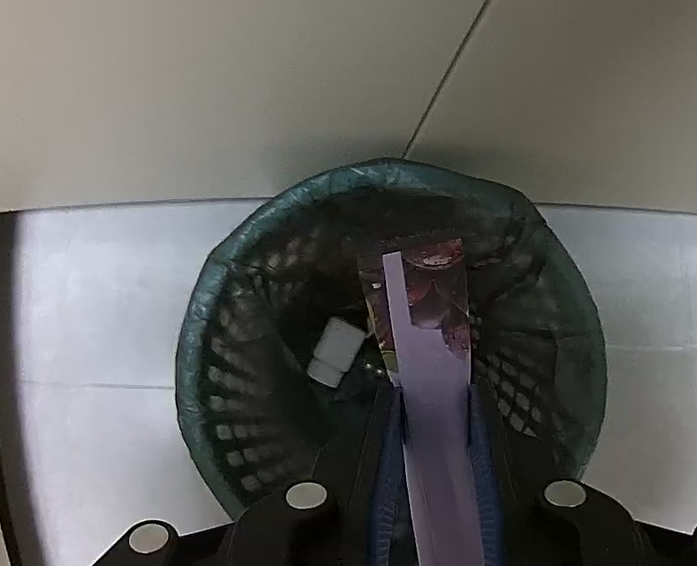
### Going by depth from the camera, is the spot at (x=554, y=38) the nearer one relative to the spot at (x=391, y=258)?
no

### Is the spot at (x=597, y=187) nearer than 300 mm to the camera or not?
no

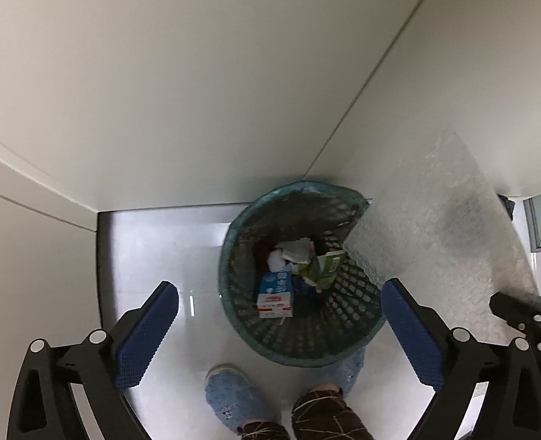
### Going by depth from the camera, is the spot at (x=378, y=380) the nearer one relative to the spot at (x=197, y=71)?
no

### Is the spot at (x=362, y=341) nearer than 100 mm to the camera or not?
no

